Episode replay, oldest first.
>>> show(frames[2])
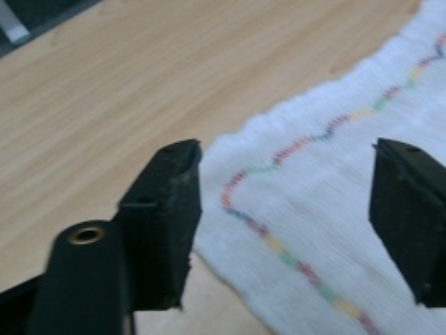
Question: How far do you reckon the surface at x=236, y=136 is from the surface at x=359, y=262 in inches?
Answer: Approx. 3.6 inches.

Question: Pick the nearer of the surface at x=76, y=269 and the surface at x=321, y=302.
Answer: The surface at x=76, y=269.

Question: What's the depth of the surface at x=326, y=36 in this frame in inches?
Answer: Approx. 9.4 inches.

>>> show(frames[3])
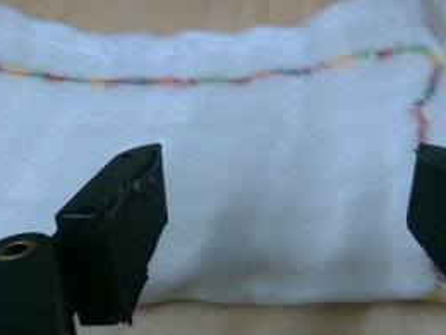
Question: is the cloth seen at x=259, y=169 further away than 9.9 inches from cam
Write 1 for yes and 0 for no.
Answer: 0

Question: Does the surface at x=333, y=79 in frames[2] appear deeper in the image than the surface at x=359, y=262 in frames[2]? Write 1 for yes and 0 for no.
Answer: 1

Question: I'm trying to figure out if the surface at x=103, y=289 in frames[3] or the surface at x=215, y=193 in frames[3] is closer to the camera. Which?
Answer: The surface at x=103, y=289 in frames[3].

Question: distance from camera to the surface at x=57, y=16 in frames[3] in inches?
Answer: Approx. 8.5 inches.

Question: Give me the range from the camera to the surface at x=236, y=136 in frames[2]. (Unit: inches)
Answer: Approx. 8.1 inches.

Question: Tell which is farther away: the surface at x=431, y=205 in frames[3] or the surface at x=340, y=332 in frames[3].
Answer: The surface at x=340, y=332 in frames[3].

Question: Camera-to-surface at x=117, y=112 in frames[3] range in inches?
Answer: Approx. 7.0 inches.

